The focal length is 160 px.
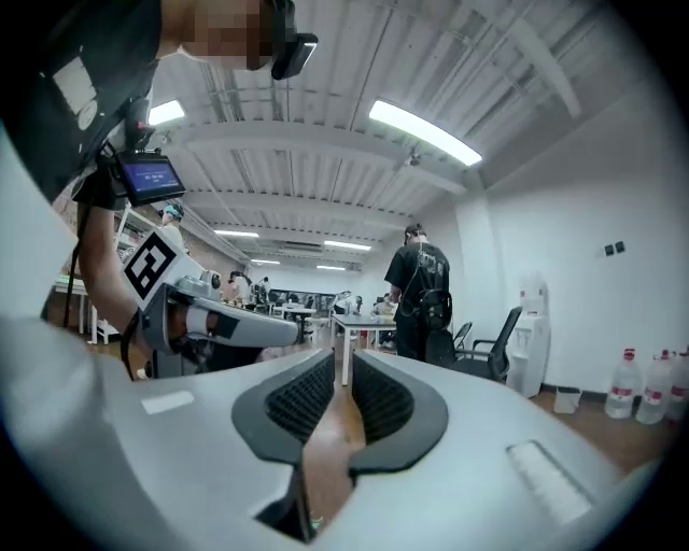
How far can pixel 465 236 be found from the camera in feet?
5.833

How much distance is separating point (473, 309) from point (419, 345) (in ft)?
4.002

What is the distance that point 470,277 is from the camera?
1.679m

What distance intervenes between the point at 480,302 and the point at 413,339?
48.10 inches

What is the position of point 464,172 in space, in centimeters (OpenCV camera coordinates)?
(158.4, -137.3, 171.5)

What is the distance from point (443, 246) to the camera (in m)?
2.231

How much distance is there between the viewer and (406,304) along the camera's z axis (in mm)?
1003

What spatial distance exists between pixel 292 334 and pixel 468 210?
238.8cm

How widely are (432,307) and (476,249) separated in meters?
1.332

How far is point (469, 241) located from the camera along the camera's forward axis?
1.712 m

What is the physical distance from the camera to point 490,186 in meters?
1.408

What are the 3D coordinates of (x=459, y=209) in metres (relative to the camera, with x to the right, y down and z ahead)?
(1.504, -0.874, 1.861)

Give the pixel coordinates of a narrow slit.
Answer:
(342,361)

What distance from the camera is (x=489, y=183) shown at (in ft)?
4.640

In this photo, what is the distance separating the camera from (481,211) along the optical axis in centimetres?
153.5
